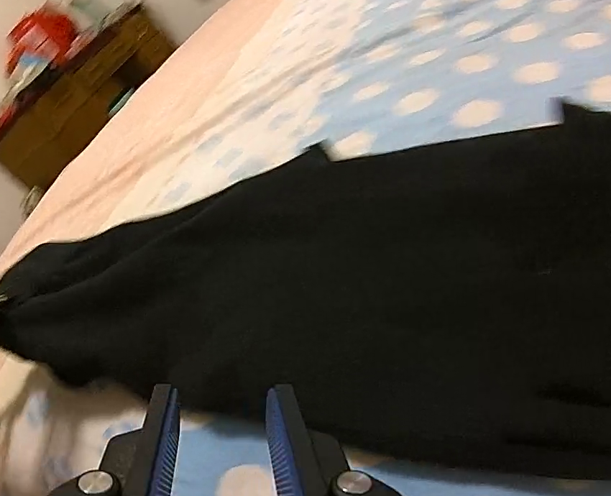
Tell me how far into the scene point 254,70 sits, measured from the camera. 52.5 centimeters
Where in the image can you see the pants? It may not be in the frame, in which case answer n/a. 430,278
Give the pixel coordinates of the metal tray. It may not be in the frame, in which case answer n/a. n/a
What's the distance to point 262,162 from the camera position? 33.3 centimeters
